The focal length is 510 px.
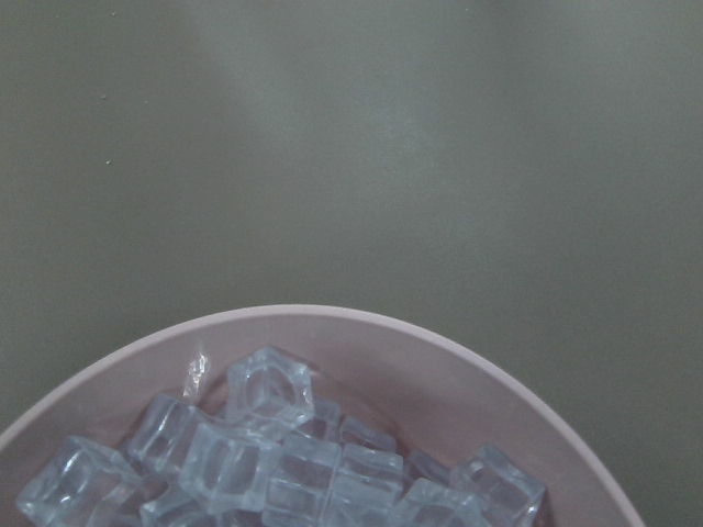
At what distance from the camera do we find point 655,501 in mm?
232

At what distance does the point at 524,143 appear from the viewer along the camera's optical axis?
335 millimetres

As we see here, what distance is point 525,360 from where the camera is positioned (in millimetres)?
264

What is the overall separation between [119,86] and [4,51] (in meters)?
0.10

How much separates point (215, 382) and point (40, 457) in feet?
0.18

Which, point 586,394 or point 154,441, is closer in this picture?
point 154,441

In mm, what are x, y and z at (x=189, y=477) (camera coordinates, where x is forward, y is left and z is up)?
(162, 51, -67)

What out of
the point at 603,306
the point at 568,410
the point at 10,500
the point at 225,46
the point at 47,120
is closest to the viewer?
the point at 10,500

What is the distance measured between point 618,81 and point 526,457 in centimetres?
30.8

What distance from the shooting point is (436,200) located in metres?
0.31

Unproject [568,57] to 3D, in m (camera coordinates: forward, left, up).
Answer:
(0.376, -0.160, 0.154)

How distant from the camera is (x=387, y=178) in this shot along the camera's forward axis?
318mm

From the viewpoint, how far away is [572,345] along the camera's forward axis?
0.27 meters

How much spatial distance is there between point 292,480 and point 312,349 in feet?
0.14

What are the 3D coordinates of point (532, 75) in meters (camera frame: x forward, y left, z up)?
(0.366, -0.129, 0.137)

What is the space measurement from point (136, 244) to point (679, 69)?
15.55 inches

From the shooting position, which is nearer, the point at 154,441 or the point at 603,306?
the point at 154,441

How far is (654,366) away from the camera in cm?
26.4

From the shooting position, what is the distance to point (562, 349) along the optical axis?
0.27m

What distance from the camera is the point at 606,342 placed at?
27.0 cm

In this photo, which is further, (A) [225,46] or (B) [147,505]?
(A) [225,46]

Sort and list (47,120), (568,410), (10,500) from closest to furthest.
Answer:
(10,500)
(568,410)
(47,120)

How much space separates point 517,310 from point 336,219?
115 mm
